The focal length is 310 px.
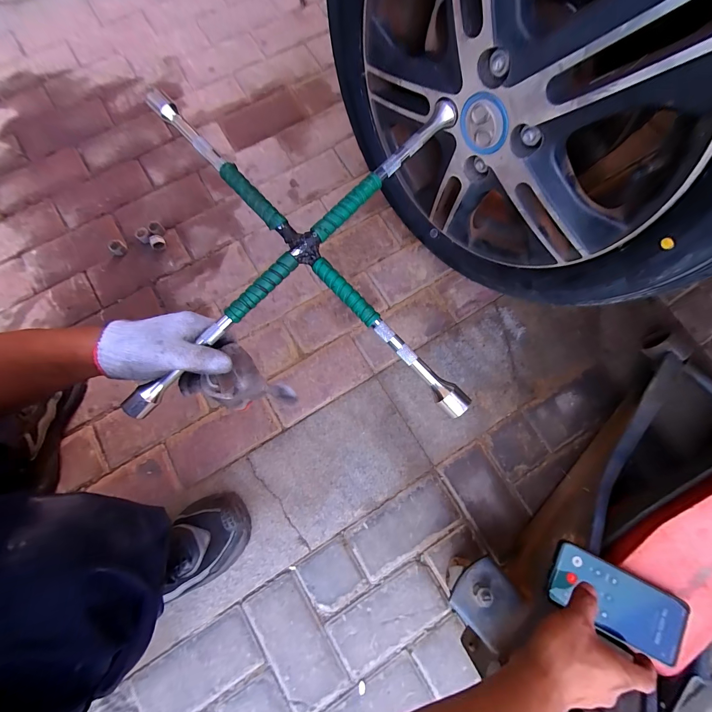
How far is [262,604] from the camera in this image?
0.51m

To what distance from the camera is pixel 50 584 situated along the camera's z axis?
16.8cm

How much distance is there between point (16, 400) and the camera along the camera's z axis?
0.31 m

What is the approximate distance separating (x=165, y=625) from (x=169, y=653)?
40 millimetres

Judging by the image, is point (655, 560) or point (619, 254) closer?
point (619, 254)

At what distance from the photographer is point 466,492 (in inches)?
21.58

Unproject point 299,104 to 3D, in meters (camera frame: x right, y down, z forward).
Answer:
(-0.134, -0.592, 0.717)

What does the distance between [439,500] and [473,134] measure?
1.796 feet

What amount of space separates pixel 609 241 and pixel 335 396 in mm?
446

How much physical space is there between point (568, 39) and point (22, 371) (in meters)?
0.55

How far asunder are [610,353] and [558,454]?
0.785 feet

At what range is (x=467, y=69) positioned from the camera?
31.3cm

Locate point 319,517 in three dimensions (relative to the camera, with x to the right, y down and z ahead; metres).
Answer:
(-0.064, 0.285, 0.537)

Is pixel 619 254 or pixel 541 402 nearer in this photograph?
pixel 619 254

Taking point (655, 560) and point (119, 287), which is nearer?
point (655, 560)

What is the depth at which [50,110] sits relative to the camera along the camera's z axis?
0.67 metres

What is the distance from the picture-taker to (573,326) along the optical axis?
0.64m

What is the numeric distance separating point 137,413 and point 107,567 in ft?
0.52

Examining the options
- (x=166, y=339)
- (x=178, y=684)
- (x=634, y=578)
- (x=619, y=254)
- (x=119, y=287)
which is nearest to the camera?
(x=166, y=339)

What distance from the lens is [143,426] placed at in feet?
1.85

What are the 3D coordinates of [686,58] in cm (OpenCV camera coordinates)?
(22.2, -20.0, 20.5)

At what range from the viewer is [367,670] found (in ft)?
1.61

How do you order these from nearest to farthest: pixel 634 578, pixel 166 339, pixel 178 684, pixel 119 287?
pixel 166 339 → pixel 634 578 → pixel 178 684 → pixel 119 287
